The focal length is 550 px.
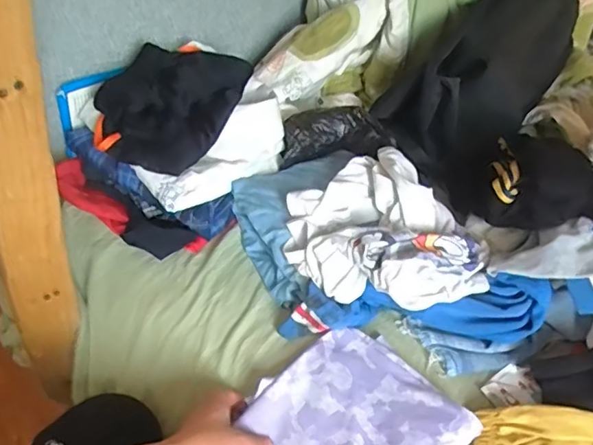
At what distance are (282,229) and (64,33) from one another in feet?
1.328

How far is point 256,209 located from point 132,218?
0.575 ft

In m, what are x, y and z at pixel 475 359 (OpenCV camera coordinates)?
(0.214, 0.164, 0.659)

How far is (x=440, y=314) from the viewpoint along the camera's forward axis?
0.688 meters

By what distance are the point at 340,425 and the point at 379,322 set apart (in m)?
0.150

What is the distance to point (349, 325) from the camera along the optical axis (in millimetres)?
673

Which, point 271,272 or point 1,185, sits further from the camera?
point 271,272

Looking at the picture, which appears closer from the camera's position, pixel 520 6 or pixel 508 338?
pixel 508 338

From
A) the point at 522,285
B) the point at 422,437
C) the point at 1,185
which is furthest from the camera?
the point at 522,285

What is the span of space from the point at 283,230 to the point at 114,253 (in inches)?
9.06

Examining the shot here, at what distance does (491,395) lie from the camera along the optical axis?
623 millimetres

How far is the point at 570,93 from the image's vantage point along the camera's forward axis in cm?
102.1

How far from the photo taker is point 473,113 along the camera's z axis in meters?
0.836

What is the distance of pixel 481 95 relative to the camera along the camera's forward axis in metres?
0.827

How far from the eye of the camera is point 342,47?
0.880 m

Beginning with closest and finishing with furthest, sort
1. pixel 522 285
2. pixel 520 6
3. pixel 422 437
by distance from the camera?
pixel 422 437, pixel 522 285, pixel 520 6

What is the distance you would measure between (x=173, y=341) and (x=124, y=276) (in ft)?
0.406

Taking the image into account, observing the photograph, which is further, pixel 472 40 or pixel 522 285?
pixel 472 40

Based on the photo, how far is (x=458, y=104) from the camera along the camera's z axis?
82.9 centimetres

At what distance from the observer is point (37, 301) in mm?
619

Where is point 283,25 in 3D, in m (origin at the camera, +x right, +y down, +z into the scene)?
(-0.023, -0.360, 1.005)

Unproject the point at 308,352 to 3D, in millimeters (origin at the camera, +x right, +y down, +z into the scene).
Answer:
(14, 154, 651)

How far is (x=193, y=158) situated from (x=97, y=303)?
0.223 meters
